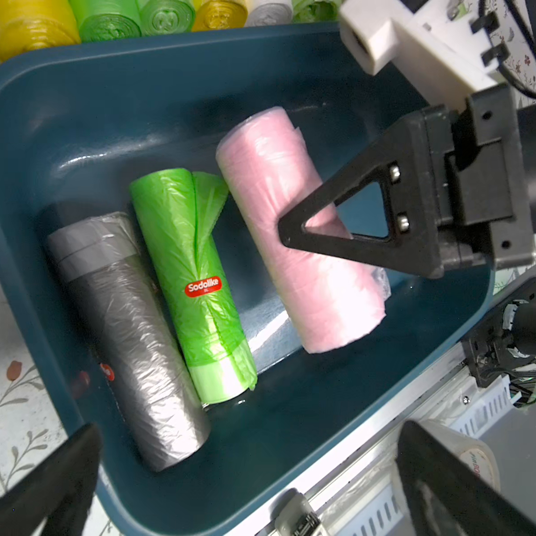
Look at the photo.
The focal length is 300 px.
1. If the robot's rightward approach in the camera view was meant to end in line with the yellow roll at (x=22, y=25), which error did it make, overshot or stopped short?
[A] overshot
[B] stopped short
[A]
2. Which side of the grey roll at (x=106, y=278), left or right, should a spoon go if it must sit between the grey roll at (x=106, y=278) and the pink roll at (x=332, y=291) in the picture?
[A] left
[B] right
[B]
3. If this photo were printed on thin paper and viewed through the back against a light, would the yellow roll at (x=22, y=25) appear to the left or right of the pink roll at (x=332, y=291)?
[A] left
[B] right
[B]
